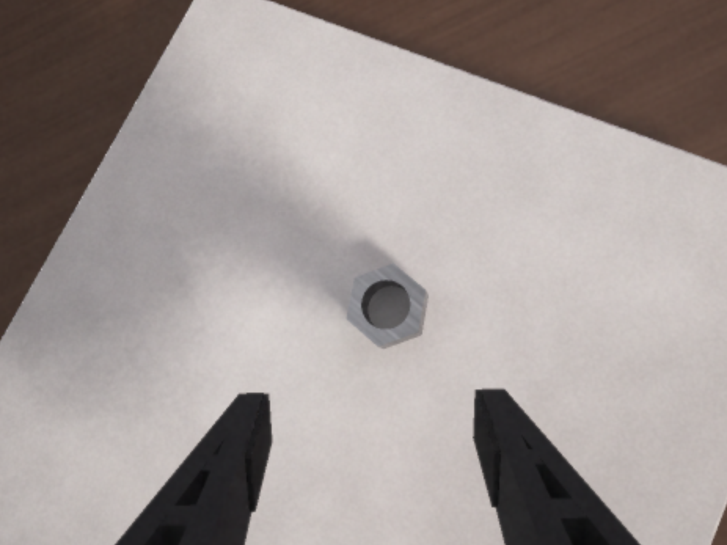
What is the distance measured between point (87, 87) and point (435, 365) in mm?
154

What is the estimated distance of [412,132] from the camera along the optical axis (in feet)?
0.501

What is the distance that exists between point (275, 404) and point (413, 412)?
0.104 feet

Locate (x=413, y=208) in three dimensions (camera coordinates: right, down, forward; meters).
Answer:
(0.012, -0.015, 0.149)

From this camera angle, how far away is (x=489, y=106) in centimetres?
15.0

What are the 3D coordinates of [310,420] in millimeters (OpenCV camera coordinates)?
(-12, 33, 145)

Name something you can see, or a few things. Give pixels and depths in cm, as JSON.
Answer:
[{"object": "box", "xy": [371, 443], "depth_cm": 14.1}, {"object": "nut", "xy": [365, 296], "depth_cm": 14.1}]

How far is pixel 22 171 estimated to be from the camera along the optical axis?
0.210 metres

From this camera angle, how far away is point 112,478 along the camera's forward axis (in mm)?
151

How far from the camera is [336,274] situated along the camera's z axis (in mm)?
150

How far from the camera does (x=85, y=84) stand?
0.212 metres

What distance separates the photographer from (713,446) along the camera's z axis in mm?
128

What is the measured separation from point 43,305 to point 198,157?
0.054 m

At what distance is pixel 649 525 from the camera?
12.8cm
